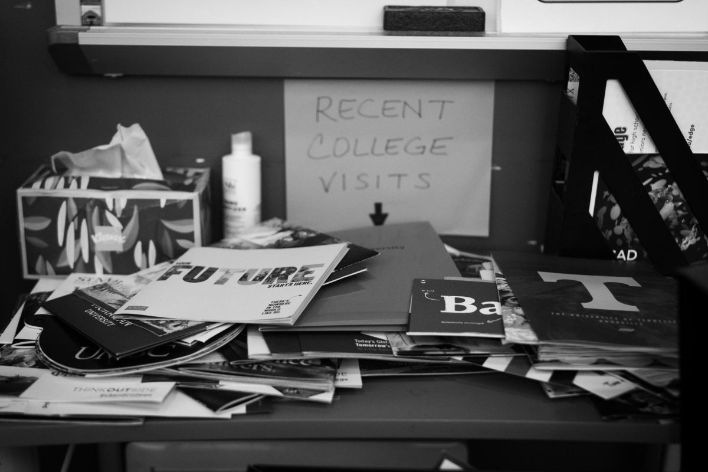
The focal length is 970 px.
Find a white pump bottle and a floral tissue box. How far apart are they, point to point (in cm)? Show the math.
White pump bottle: pixel (241, 184), depth ≈ 125.5 cm
Floral tissue box: pixel (110, 220), depth ≈ 119.9 cm
Offset across the image ≈ 16.2 cm
Depth offset = 125.5 − 119.9 = 5.6 cm
Total distance = √(offset across the image² + depth offset²) = √(16.2² + 5.6²) = 17.1 cm
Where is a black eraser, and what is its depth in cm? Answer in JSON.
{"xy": [433, 19], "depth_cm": 118.1}
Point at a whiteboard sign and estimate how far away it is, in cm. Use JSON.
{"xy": [389, 153], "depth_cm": 129.1}
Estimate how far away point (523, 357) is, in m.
1.026
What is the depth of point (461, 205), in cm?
131.0
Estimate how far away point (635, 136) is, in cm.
113.6
